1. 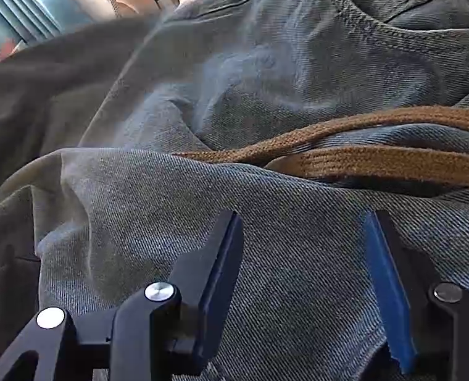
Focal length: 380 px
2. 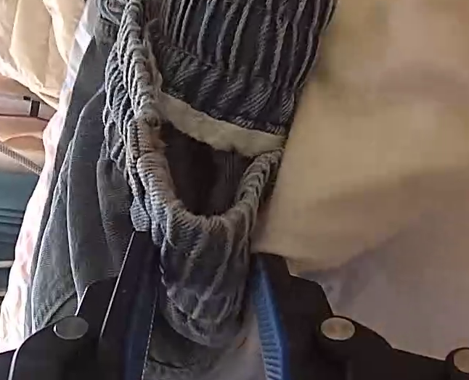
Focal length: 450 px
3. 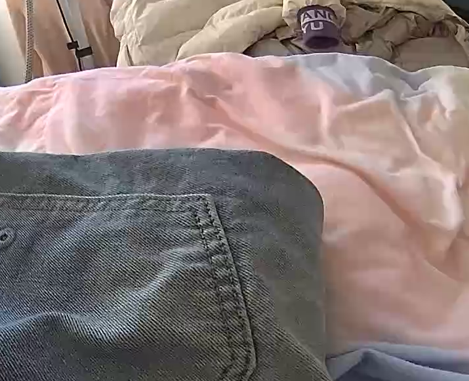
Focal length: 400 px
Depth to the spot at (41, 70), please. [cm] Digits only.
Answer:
130.4
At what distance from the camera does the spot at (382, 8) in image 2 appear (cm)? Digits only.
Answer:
12.8
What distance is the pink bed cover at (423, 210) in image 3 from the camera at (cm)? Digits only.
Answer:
23.3
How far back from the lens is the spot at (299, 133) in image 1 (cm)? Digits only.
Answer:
15.1
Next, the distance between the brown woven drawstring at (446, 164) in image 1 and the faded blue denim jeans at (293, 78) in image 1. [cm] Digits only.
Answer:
10.6
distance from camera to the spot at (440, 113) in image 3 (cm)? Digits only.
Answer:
33.0
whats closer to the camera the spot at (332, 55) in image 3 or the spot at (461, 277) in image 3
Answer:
spot at (461, 277) in image 3
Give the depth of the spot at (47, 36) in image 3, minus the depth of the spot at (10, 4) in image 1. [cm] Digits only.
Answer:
-23.9
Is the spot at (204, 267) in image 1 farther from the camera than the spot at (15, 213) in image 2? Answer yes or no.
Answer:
no
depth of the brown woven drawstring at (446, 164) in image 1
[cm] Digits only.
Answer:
11.3
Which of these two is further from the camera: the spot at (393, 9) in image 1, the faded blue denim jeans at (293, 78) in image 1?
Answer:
faded blue denim jeans at (293, 78) in image 1
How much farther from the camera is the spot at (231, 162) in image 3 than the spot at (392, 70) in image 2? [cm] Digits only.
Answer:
8.0
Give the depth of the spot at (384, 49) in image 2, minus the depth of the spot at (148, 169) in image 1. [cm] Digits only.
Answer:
-5.2
